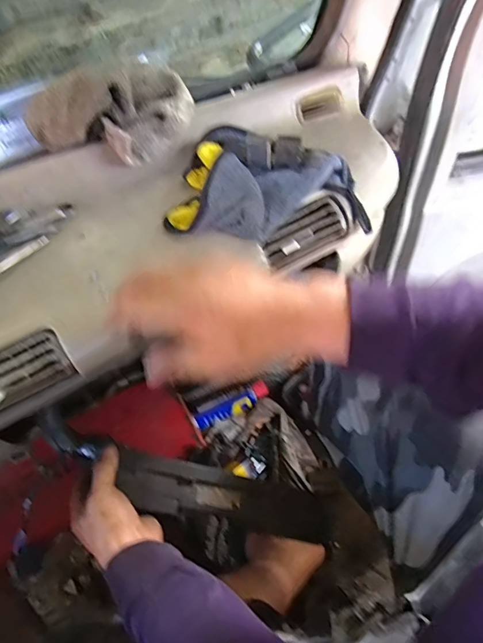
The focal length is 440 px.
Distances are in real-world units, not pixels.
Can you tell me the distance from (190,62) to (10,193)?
1731 millimetres

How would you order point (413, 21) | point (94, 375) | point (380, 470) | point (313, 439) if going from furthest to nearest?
point (313, 439)
point (413, 21)
point (380, 470)
point (94, 375)

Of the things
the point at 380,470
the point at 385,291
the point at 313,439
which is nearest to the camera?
the point at 385,291

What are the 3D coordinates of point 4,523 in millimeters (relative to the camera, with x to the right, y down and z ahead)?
(-428, 364, 795)

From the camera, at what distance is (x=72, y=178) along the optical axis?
47.3cm

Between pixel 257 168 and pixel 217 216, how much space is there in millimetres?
78

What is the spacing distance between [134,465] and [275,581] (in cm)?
26.8

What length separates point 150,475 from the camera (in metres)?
0.52

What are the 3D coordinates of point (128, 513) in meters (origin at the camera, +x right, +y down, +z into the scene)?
(-0.119, 0.202, 0.463)

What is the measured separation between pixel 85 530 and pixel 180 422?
376 millimetres

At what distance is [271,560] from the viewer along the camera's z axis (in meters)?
0.64

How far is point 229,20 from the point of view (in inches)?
71.57

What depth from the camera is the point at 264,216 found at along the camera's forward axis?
45.2cm

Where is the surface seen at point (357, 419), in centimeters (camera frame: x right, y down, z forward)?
(13.2, 11.1, 50.1)

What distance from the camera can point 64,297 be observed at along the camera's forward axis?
0.42 m

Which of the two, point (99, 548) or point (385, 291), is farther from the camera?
point (99, 548)

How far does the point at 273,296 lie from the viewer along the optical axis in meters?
0.33

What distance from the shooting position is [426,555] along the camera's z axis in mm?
439

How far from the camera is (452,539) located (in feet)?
1.41

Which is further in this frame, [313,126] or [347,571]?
[347,571]

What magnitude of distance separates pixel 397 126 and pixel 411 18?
0.459 ft

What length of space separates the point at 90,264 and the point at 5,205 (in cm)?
11.4

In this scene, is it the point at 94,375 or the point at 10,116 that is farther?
the point at 10,116
